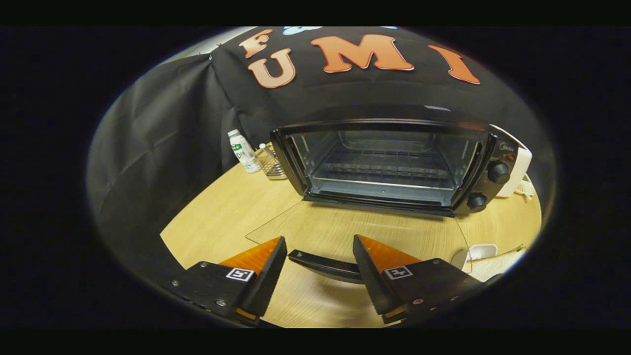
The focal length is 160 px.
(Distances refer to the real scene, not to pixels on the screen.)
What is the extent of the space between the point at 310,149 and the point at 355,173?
0.118 meters

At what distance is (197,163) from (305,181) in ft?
3.020

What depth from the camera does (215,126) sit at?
855mm

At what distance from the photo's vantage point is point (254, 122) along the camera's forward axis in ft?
3.167

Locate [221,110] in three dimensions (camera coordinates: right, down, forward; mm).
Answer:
(-673, -575, 839)

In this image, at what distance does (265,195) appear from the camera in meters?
0.430

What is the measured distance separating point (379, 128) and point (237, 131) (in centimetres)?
46.5

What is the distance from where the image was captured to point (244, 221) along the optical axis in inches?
14.08

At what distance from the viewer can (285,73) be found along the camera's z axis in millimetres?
610

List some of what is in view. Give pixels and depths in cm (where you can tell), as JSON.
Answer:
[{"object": "small white bottle", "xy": [242, 150], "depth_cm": 48.6}, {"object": "black toaster oven", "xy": [389, 165]}, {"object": "round pale wooden table", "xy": [231, 217], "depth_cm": 38.1}]

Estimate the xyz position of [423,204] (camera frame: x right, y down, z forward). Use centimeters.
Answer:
(17.7, 4.0, 23.4)

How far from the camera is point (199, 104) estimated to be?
70.0 centimetres

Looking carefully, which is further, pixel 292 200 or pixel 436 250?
pixel 292 200

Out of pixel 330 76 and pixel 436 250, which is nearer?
pixel 436 250

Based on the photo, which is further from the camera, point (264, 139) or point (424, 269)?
point (264, 139)

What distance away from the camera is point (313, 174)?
33.1 cm

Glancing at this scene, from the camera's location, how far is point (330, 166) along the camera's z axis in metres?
0.369

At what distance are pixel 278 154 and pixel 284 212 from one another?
0.158m
